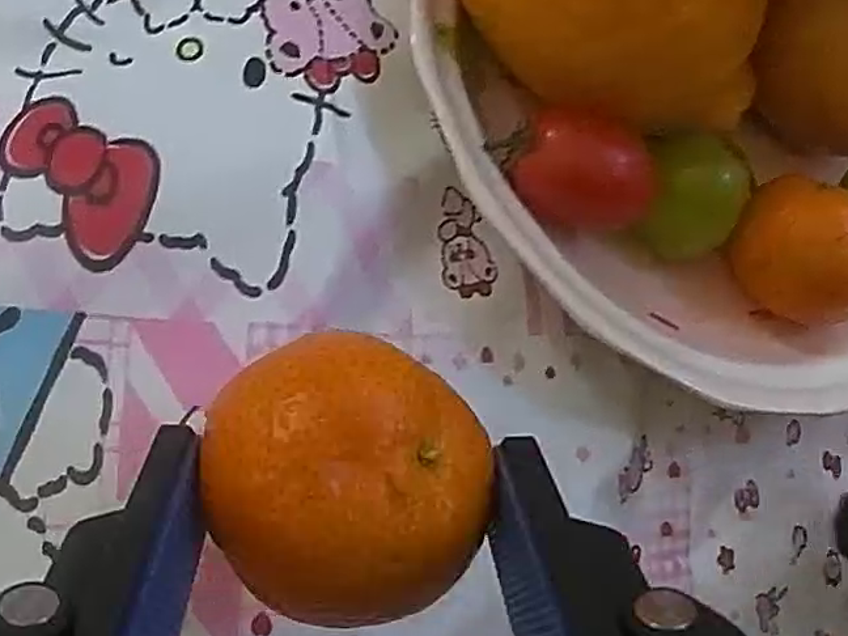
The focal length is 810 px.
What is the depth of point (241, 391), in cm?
11.4
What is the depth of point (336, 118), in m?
0.198
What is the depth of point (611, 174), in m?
0.186
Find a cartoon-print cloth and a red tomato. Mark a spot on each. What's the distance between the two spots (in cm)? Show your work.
Cartoon-print cloth: pixel (29, 105), depth ≈ 18.8 cm
Red tomato: pixel (583, 176), depth ≈ 18.5 cm
Gap in the image plane ≈ 13.6 cm
Depth gap = 18.8 - 18.5 = 0.3 cm
Straight-line distance = √(gap in the image plane² + depth gap²) = √(13.6² + 0.3²) = 13.6 cm
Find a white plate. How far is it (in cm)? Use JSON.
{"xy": [677, 317], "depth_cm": 19.8}
